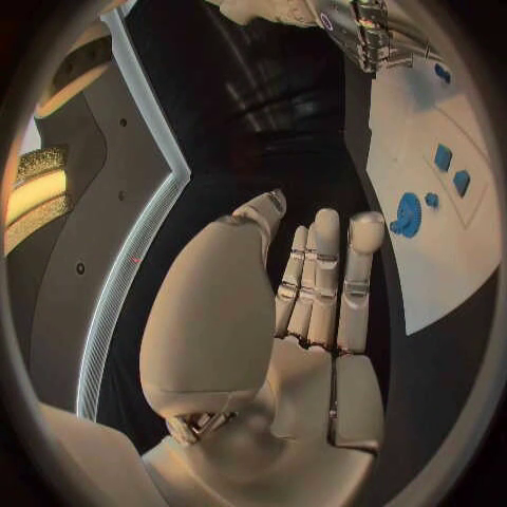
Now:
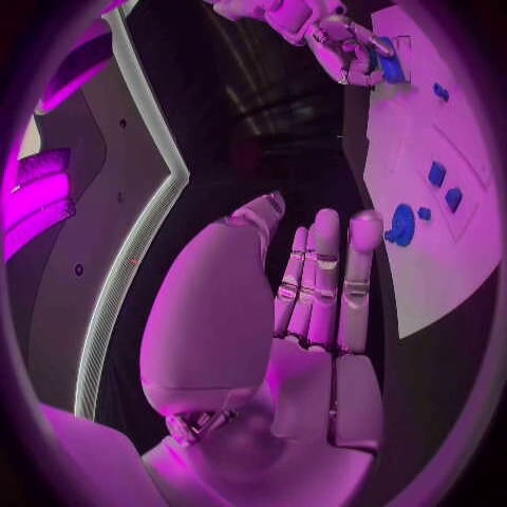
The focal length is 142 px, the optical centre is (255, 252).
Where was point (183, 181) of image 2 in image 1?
[184, 179]
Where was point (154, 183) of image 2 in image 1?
[155, 182]
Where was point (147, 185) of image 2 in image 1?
[148, 184]
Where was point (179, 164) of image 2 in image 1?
[179, 162]
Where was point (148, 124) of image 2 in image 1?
[148, 123]
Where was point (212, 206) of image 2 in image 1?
[213, 204]
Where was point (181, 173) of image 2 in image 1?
[182, 172]
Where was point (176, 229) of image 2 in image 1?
[177, 228]
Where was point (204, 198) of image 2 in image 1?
[205, 195]
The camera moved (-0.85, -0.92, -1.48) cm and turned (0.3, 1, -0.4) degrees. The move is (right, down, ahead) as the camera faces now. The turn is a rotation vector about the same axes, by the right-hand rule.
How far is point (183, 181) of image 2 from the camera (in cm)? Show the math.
In image 1: (184, 179)
Lens distortion: too large to triangulate
Estimated depth ≈ 150.6 cm
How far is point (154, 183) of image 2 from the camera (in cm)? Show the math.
In image 1: (155, 182)
Lens distortion: too large to triangulate
Estimated depth ≈ 122.9 cm
